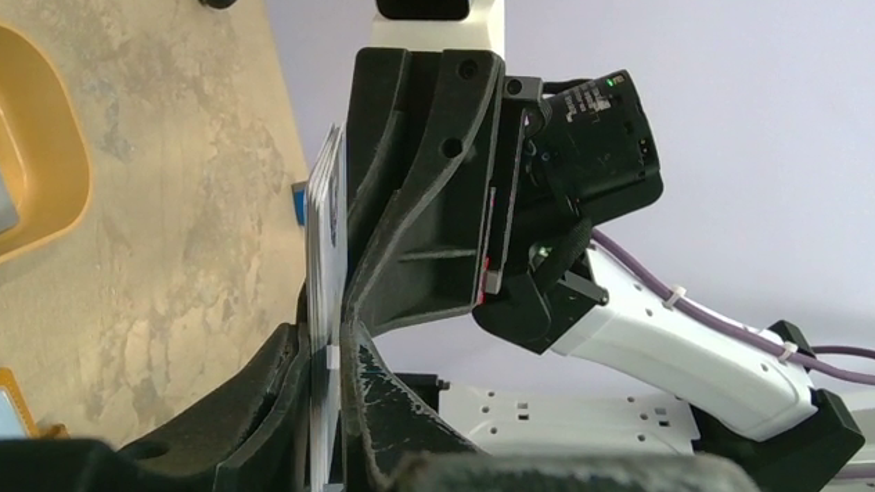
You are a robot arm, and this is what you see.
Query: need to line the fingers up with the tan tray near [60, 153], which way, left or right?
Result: Easy: left.
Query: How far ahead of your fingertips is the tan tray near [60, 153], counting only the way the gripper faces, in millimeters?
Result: About 157 mm.
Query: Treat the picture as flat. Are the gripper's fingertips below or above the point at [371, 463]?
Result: The gripper's fingertips appear above the point at [371, 463] in the picture.
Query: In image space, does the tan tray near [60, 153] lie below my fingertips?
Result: No.
